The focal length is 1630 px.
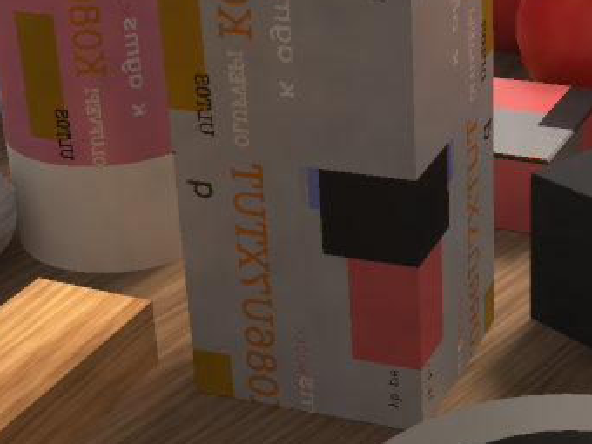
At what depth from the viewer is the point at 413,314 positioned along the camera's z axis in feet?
1.456

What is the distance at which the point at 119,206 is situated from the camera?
21.65 inches

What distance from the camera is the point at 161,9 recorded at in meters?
0.435

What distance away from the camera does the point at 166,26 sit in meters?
0.436

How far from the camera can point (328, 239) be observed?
0.445 m

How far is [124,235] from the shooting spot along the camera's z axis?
555 mm
